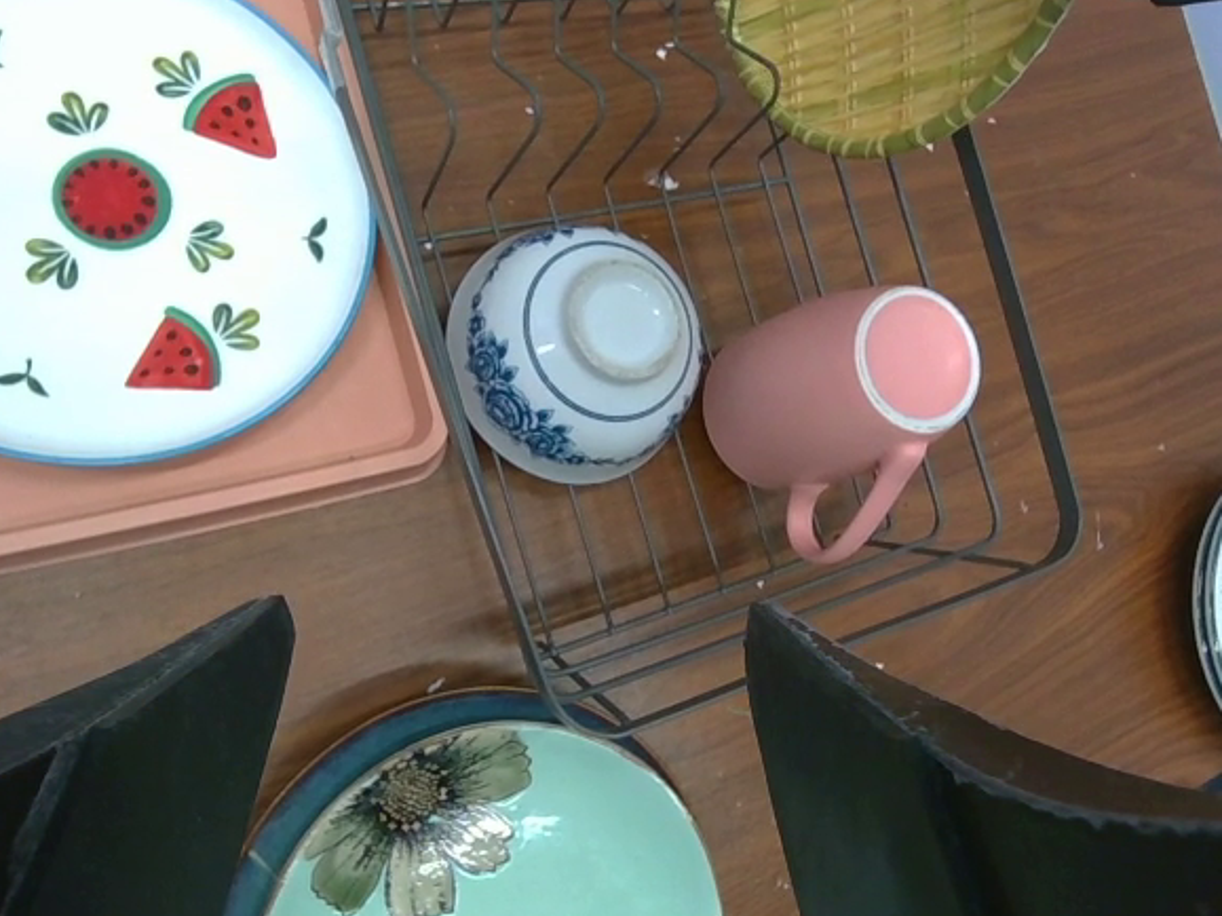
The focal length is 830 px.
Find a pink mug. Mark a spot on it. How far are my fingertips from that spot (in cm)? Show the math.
Where the fingertips would meet: at (514, 617), depth: about 14.8 cm
Pink mug: at (838, 389), depth: about 31.1 cm
Forward = object depth - fingertip depth = 31.1 - 14.8 = 16.3 cm
Right of the fingertips: about 11.4 cm
Down from the fingertips: about -5.9 cm
Distance = sqrt(forward^2 + right^2 + down^2) = sqrt(16.3^2 + 11.4^2 + (-5.9)^2) = 20.7 cm
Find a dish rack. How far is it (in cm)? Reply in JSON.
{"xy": [535, 96], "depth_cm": 40.6}
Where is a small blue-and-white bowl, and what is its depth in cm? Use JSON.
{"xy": [573, 321], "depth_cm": 31.9}
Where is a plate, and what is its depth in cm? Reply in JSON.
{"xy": [121, 220], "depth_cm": 32.0}
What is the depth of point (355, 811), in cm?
32.4
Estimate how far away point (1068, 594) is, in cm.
49.6
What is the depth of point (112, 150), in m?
0.322
